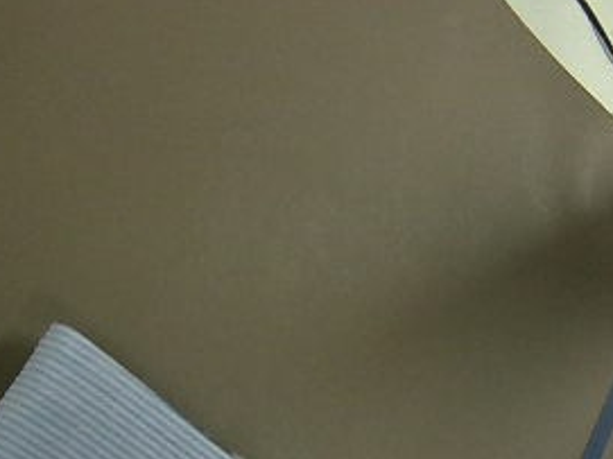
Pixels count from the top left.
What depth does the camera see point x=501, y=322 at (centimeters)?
Roughly 42.4 centimeters.
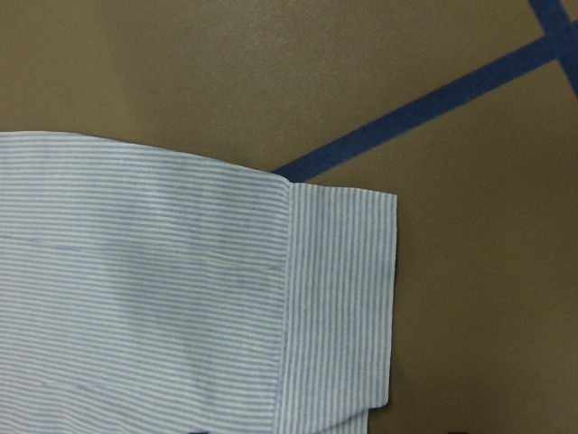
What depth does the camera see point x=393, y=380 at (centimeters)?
Roughly 17.3 centimeters.
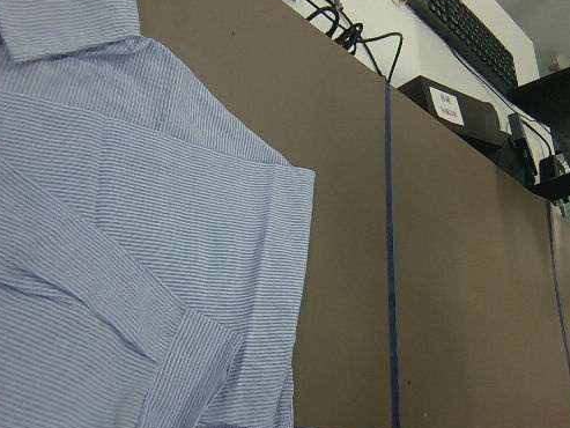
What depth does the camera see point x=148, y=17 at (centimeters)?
Roughly 41.2 centimeters.
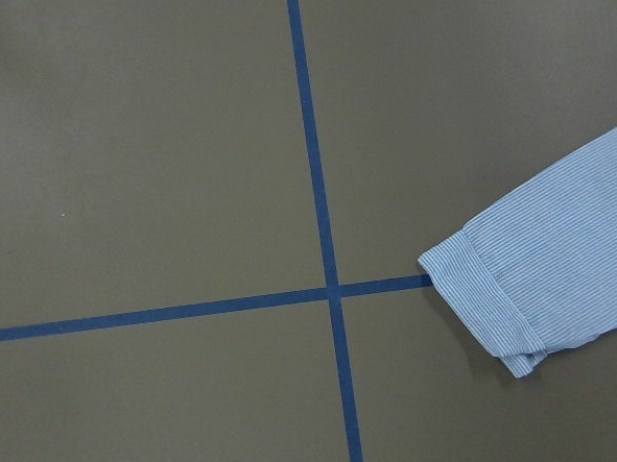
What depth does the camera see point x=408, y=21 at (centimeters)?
Roughly 42.6 centimeters.
